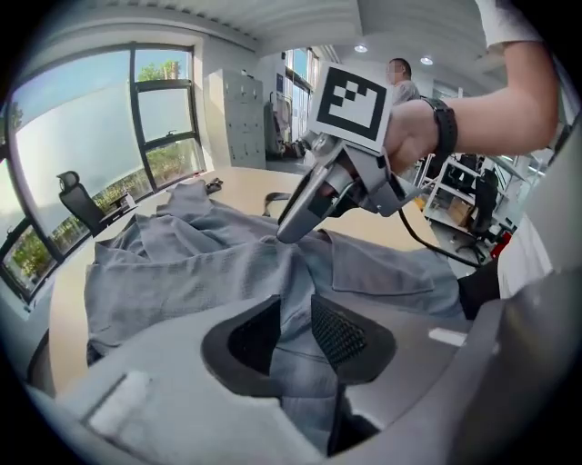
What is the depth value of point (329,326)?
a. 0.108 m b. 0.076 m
b.
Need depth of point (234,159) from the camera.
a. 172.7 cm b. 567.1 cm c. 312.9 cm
a.
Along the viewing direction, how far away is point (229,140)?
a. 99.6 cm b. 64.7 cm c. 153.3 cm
c.
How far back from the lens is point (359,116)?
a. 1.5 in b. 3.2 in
b.
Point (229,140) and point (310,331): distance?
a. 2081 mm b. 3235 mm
a.
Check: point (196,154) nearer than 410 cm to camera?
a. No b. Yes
b.
